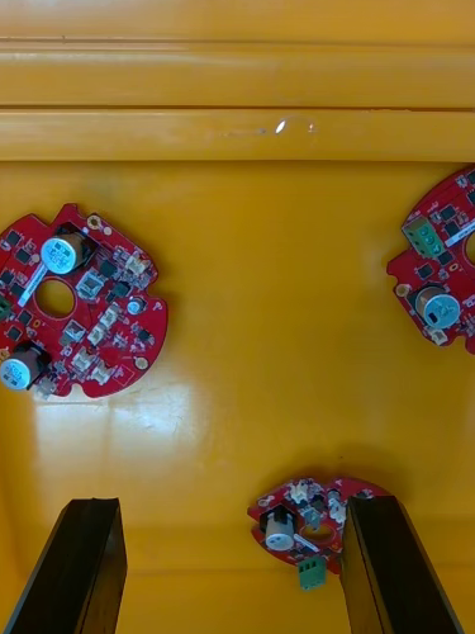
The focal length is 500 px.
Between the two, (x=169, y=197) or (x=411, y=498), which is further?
(x=411, y=498)

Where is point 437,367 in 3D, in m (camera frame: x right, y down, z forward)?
(0.105, 0.026, 0.264)

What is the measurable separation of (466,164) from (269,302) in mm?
109

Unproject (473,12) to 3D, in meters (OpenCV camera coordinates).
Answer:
(0.094, -0.121, 0.188)

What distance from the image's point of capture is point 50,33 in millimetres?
187

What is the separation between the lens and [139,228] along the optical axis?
0.737ft

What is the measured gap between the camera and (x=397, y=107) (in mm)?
144

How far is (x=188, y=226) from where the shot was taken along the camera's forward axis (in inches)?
8.84

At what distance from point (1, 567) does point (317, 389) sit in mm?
214

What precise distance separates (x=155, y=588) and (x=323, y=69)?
321mm

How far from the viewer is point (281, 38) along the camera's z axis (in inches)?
7.48

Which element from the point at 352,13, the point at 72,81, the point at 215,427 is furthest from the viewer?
the point at 215,427

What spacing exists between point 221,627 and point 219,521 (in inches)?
2.58

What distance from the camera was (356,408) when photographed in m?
0.275

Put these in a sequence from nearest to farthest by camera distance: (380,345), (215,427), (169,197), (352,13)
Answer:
1. (352,13)
2. (169,197)
3. (380,345)
4. (215,427)

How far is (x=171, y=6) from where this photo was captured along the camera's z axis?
184 mm

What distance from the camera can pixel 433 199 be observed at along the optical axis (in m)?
0.220

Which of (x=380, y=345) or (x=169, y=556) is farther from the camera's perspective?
(x=169, y=556)

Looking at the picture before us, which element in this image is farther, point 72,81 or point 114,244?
point 114,244

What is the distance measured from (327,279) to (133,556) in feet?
0.718

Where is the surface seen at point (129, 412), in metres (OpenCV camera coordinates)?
(-0.058, 0.051, 0.272)

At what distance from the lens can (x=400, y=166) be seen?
0.215m

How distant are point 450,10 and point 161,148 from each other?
5.30 inches
